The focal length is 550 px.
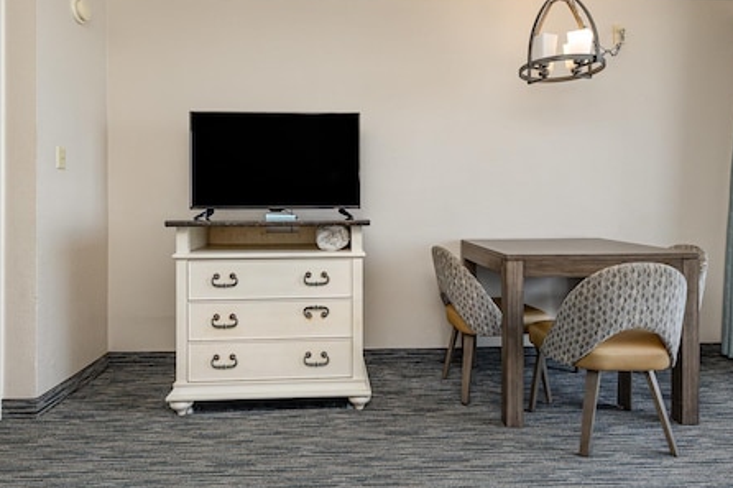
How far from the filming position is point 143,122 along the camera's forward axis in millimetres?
3368

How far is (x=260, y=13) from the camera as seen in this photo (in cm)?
337

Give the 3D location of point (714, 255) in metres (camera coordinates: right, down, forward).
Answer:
(2.30, 0.07, 3.70)

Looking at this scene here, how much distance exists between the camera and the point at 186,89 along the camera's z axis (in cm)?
337

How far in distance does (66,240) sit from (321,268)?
1352mm

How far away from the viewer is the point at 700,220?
366 centimetres

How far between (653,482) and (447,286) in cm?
116

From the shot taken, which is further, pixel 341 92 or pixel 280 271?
pixel 341 92

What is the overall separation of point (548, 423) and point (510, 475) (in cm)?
59

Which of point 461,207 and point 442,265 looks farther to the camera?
point 461,207

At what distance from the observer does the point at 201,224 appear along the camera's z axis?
8.73ft

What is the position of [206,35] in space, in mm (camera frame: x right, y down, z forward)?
(-1002, -1306, 3353)

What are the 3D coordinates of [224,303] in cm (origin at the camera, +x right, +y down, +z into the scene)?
(-70, 29, 272)

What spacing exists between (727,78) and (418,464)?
3.25 metres

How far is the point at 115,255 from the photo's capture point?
341 centimetres

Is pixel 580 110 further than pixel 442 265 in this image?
Yes

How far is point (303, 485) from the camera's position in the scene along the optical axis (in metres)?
2.03

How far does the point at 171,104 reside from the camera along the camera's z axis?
11.1ft

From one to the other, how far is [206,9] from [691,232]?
3.44 metres

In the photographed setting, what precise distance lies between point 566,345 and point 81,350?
252cm

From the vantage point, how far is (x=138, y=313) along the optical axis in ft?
11.3

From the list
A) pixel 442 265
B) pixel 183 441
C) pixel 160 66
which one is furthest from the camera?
pixel 160 66

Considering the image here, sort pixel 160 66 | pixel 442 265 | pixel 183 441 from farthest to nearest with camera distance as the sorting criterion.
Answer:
pixel 160 66
pixel 442 265
pixel 183 441
